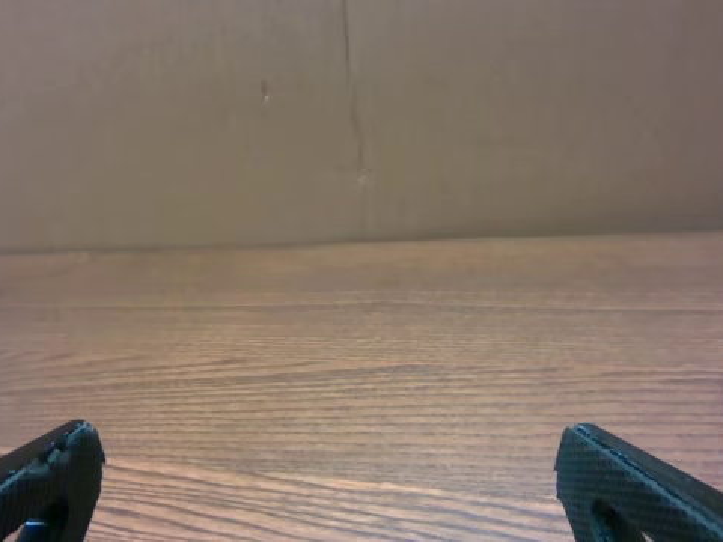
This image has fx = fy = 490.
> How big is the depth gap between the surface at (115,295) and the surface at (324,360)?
around 153 mm
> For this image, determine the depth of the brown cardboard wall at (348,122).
around 568 mm
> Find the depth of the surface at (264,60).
around 541 mm
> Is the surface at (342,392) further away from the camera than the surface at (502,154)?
no
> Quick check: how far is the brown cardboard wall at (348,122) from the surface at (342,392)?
around 324 mm
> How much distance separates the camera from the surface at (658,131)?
around 531 mm
